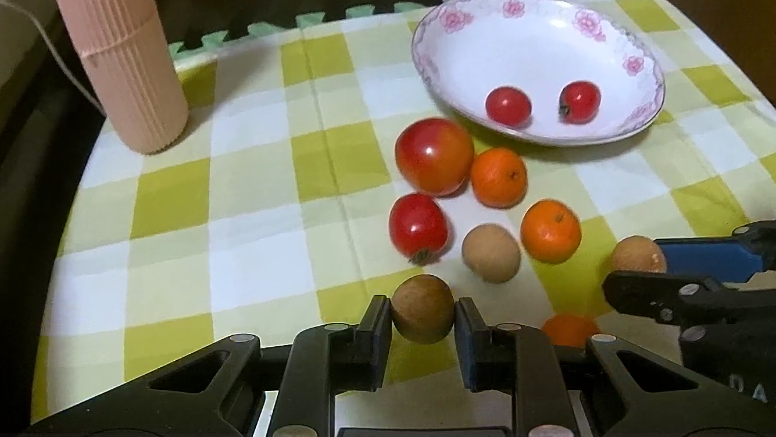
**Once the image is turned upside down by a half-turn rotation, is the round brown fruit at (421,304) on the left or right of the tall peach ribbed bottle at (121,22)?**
left

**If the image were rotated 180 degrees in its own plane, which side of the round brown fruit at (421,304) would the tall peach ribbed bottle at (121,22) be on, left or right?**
right

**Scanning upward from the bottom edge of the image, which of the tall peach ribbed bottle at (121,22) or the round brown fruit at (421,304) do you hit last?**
the tall peach ribbed bottle

